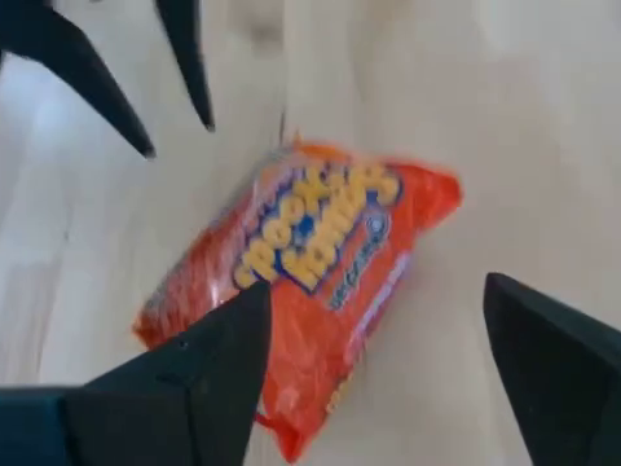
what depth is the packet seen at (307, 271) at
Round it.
18 centimetres

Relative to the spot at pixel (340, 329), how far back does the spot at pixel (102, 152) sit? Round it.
10 centimetres

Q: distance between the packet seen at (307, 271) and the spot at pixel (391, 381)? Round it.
7 centimetres

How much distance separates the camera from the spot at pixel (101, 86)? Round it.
17 centimetres

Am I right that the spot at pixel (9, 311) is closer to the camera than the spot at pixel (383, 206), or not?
No

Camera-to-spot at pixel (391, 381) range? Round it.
20 centimetres

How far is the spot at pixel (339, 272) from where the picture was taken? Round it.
18 centimetres

